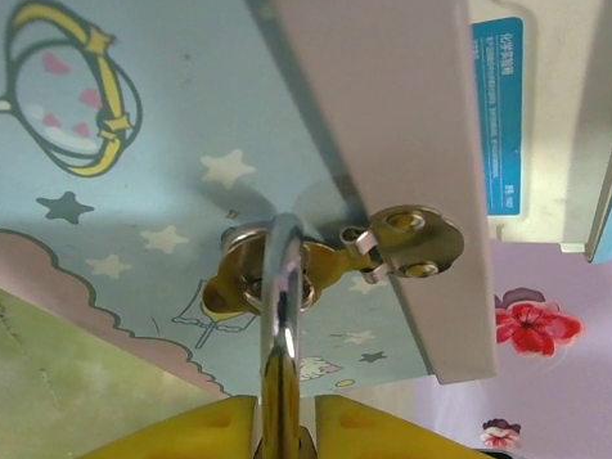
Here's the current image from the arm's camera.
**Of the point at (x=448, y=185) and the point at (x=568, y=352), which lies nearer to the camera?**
The point at (x=448, y=185)

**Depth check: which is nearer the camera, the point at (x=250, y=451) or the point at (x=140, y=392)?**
The point at (x=250, y=451)

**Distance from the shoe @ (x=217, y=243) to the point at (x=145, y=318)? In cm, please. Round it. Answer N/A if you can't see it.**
N/A

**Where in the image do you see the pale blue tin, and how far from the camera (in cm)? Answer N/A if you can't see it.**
(x=61, y=80), 5 cm

